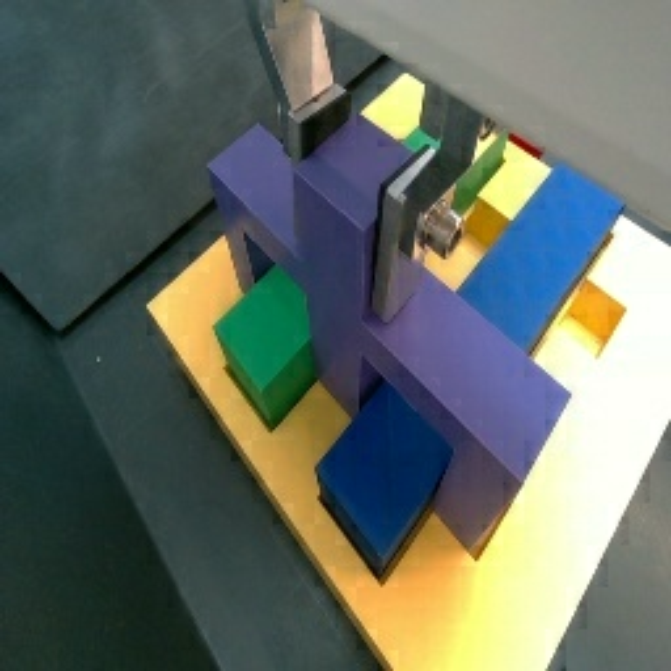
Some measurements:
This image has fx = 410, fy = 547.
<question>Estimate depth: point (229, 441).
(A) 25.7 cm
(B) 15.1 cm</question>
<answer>A</answer>
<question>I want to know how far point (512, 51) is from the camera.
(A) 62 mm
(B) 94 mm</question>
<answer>A</answer>
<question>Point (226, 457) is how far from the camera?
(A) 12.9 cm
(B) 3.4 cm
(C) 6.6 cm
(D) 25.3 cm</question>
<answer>D</answer>
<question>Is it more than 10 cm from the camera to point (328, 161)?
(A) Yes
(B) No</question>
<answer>A</answer>
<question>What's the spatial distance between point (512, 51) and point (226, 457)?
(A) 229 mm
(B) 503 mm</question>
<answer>A</answer>
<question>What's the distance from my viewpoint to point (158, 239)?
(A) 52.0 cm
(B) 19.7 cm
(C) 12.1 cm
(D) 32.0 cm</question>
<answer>D</answer>
